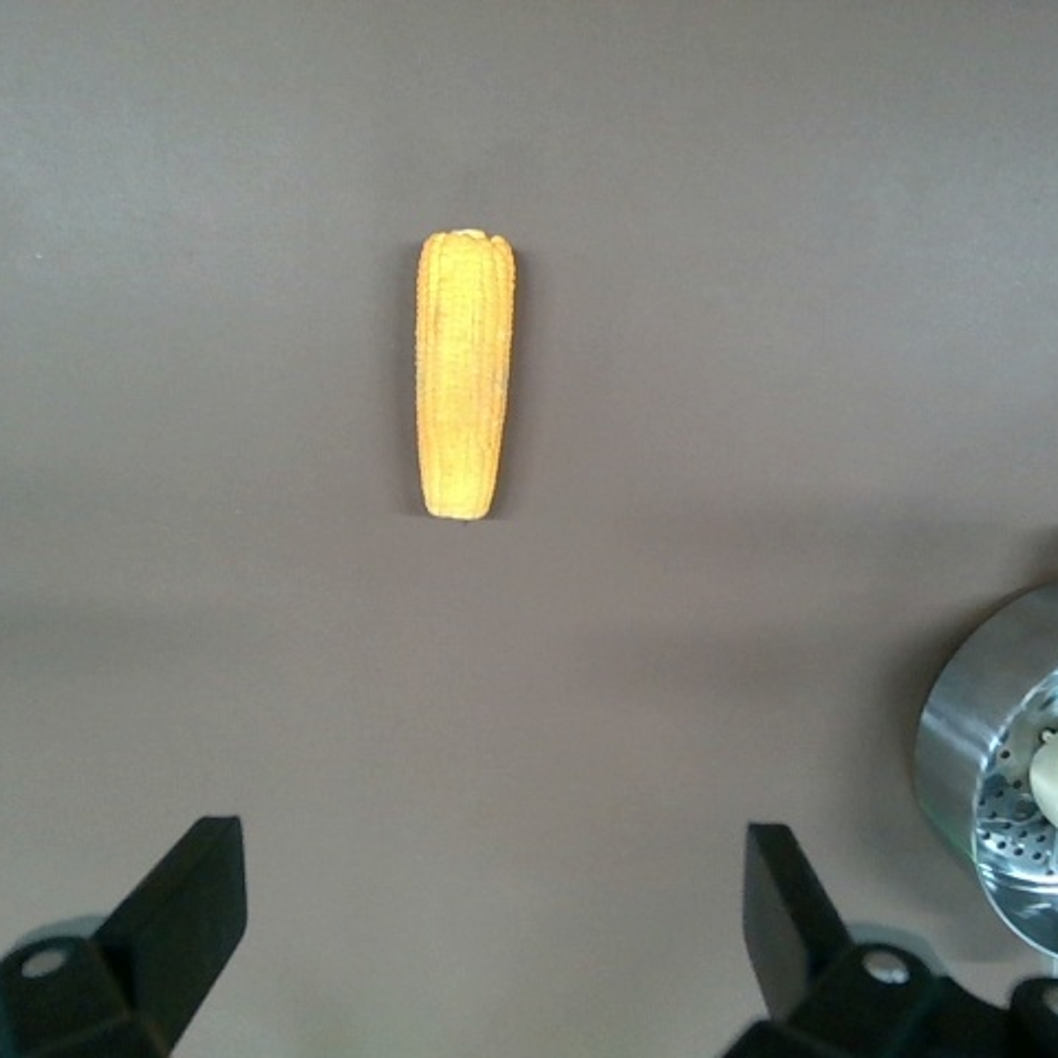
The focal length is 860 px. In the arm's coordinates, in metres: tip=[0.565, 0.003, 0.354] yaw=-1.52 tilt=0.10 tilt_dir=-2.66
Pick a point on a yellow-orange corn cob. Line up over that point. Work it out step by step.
Yellow-orange corn cob: at (468, 265)
Where the gripper would land: (508, 508)
Offset right in the image ≈ -0.017 m
Offset up in the image ≈ 0.135 m
Image right, in the arm's axes = (cos(yaw), sin(yaw)) = (cos(-1.52), sin(-1.52)) = (0.051, -0.999)
Image up, in the arm's axes = (-sin(yaw), cos(yaw)) = (0.999, 0.051)
Move = offset right · image right + offset up · image up = -0.017 · (0.051, -0.999) + 0.135 · (0.999, 0.051) = (0.134, 0.024) m
Goal = tip + move = (0.565, 0.003) + (0.134, 0.024) = (0.699, 0.027) m
Distance to move = √(0.134² + 0.024²) = 0.136 m
Lined up before the move (within 0.02 m)? 0.136 ≥ 0.02, so no
